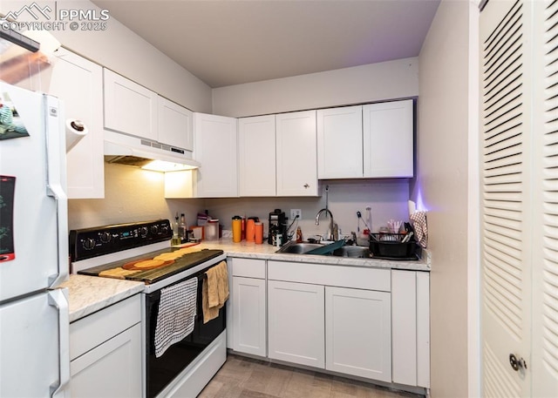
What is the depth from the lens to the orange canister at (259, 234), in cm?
250.8
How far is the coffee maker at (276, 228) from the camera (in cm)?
249.6
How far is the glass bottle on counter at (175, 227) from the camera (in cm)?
239.5
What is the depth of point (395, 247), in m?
1.811
